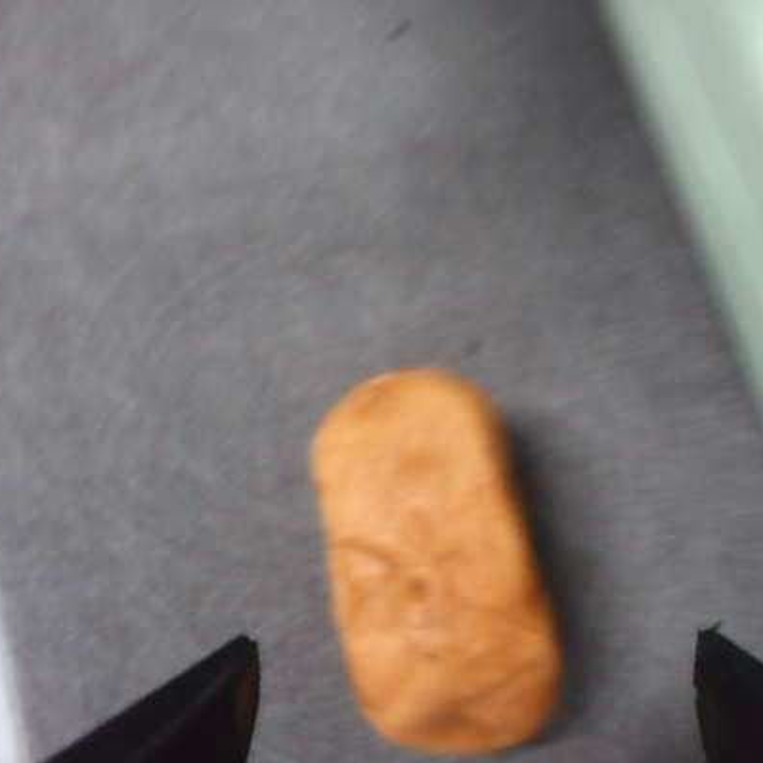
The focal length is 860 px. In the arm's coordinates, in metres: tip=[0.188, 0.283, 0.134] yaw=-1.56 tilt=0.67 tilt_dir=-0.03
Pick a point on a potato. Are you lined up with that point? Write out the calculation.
Potato: pixel (433, 555)
Where the gripper would land, going straight down: (466, 683)
Offset right in the image ≈ -0.008 m
Offset up in the image ≈ 0.027 m
Image right, in the arm's axes = (cos(yaw), sin(yaw)) = (cos(-1.56), sin(-1.56)) = (0.011, -1.000)
Image up, in the arm's axes = (-sin(yaw), cos(yaw)) = (1.000, 0.011)
Move = offset right × image right + offset up × image up = -0.008 × (0.011, -1.000) + 0.027 × (1.000, 0.011) = (0.027, 0.008) m
Target = tip + move = (0.188, 0.283) + (0.027, 0.008) = (0.215, 0.291) m
Length of the move = √(0.027² + 0.008²) = 0.028 m
Lined up (within 0.02 m)? 0.028 ≥ 0.02, so no
